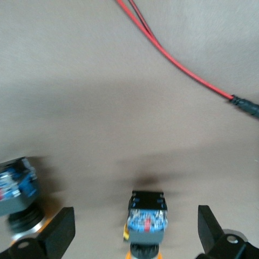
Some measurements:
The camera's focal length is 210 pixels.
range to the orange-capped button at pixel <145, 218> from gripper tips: 0.031 meters.
